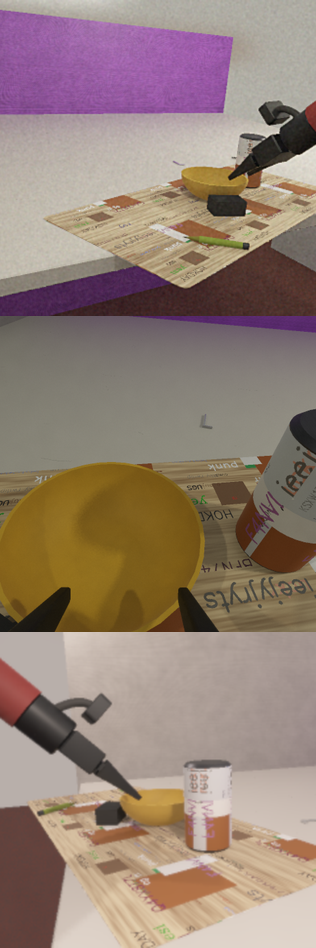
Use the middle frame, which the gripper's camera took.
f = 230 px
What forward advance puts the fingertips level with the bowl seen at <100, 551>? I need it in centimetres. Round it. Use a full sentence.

The approach-axis offset between the TCP and the bowl seen at <100, 551> is 8 centimetres.

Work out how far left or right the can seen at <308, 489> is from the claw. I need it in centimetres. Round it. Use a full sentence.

The TCP must translate sideways to align with the can seen at <308, 489>, by 11 centimetres right.

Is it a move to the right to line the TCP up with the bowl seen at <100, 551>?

no

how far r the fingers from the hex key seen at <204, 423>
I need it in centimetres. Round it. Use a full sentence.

Right now, the hex key seen at <204, 423> is 30 centimetres from the gripper tips.

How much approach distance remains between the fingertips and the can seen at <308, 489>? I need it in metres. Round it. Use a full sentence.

The can seen at <308, 489> lies ahead of the gripper tips, along the gripper axis, by 0.01 metres.

